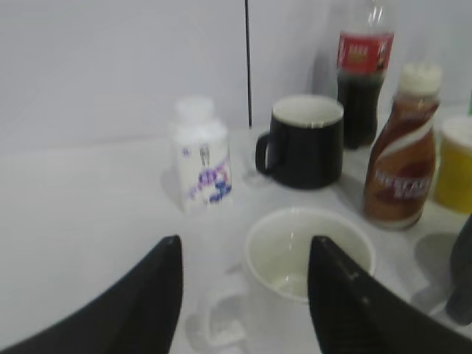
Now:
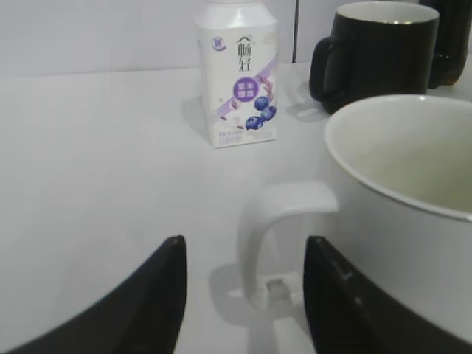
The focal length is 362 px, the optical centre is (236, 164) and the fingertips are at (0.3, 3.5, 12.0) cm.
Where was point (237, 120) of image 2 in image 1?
[202, 198]
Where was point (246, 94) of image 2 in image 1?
[208, 179]
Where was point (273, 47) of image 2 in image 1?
[225, 149]
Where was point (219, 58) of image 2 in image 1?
[187, 160]
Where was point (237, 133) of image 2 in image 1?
[203, 205]
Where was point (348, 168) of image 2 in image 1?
[252, 269]
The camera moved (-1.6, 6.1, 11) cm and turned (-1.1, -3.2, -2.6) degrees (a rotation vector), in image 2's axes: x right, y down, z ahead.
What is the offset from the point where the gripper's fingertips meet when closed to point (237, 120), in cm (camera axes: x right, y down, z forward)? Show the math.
In image 1: (202, 198)
Lens distortion: small
Without the rotation = (202, 198) rotated by (1.1, 3.2, 2.6) degrees = (221, 190)
Disparity in y = 190 - 120 = 70 px
Pixels from centre = 190 - 164 = 26 px
Depth = (focal length × move down - pixels from centre × move ahead) / disparity = (362 × 6.1 - 26 × 11) / 70 = (2208.2 - 286) / 70 = 1922.2 / 70 = 27.5 cm
Right of the camera = (x - centre x) × depth / focal length = (237 - 236) × 27.5 / 362 = 0.1 cm
Down from the camera = (y - centre y) × depth / focal length = (120 - 164) × 27.5 / 362 = -3.3 cm
Offset = (right, down, depth) - fingertips = (0.1, -3.3, 27.5) - (0.3, 3.5, 12.0) = (-0.2, -6.8, 15.5) cm
Would closing now pinch that exact spot? no
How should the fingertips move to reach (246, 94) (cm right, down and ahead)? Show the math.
In image 1: (208, 179)
Lens distortion: small
Without the rotation = (208, 179) rotated by (1.1, 3.2, 2.6) degrees = (228, 171)
Disparity in y = 171 - 94 = 77 px
Pixels from centre = 171 - 164 = 7 px
Depth = (focal length × move down - pixels from centre × move ahead) / disparity = (362 × 6.1 - 7 × 11) / 77 = (2208.2 - 77) / 77 = 2131.2 / 77 = 27.7 cm
Right of the camera = (x - centre x) × depth / focal length = (246 - 236) × 27.7 / 362 = 0.8 cm
Down from the camera = (y - centre y) × depth / focal length = (94 - 164) × 27.7 / 362 = -5.4 cm
Offset = (right, down, depth) - fingertips = (0.8, -5.4, 27.7) - (0.3, 3.5, 12.0) = (0.5, -8.9, 15.7) cm
Would closing now pinch that exact spot? no
